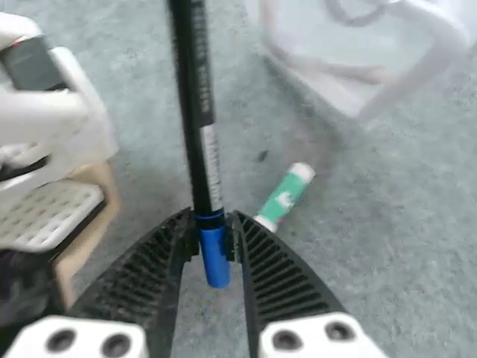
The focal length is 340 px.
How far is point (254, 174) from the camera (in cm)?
30.3
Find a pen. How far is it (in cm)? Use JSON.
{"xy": [195, 112], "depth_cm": 11.0}
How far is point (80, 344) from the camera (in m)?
0.070
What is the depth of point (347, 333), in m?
0.077
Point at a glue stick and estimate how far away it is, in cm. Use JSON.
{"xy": [284, 197], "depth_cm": 28.7}
